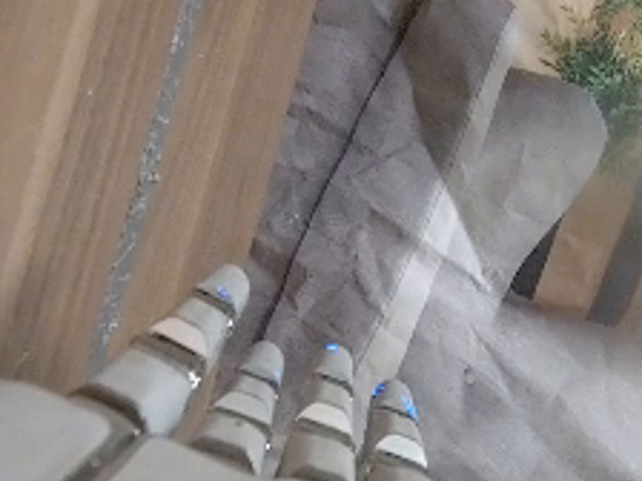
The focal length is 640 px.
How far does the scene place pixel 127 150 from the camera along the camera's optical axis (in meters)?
0.26

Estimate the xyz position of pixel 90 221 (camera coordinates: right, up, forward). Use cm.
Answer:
(-8.3, 0.5, 24.4)

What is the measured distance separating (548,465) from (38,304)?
420mm

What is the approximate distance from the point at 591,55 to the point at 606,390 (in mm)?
256

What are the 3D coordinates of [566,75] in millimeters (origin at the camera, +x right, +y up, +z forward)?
(200, 120, 521)

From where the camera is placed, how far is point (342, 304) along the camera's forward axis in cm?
52.3

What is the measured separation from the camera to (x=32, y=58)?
191 millimetres

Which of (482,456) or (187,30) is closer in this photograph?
(187,30)

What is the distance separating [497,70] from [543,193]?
10.0 centimetres

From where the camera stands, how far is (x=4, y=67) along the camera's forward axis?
0.592 ft

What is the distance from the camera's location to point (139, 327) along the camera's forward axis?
317 millimetres

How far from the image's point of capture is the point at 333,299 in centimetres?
52.5

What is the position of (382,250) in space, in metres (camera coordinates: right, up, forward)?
(0.054, -0.010, 0.535)

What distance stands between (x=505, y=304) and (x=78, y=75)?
41.2cm

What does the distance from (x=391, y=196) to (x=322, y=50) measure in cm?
12.7

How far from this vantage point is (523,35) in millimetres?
530

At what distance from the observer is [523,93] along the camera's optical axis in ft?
1.74

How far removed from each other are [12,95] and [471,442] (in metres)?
0.42

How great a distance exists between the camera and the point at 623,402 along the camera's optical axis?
0.52 metres
